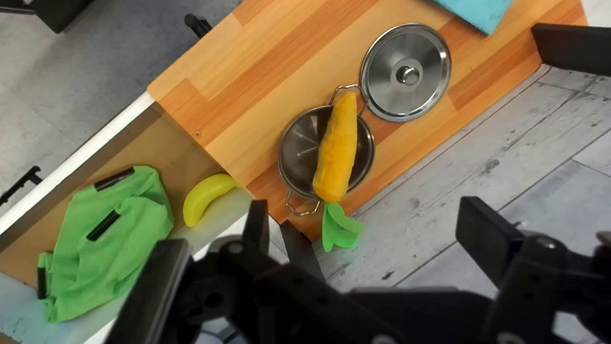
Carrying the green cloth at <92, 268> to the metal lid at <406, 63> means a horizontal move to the right in the frame.
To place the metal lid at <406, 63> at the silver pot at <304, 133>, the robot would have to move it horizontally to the left in the image.
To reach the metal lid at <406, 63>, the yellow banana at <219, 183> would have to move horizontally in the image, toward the right.
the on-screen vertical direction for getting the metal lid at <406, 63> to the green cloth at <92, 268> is down
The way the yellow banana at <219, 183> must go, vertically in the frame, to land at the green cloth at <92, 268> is down.
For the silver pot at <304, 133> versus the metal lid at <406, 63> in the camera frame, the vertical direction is down.
